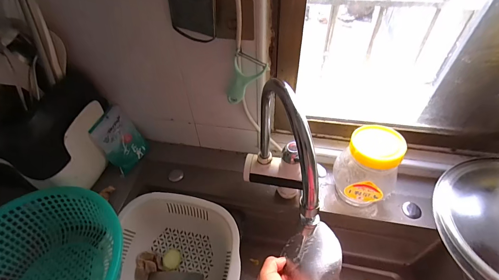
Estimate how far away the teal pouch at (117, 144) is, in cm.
65.1
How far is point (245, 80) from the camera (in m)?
0.50
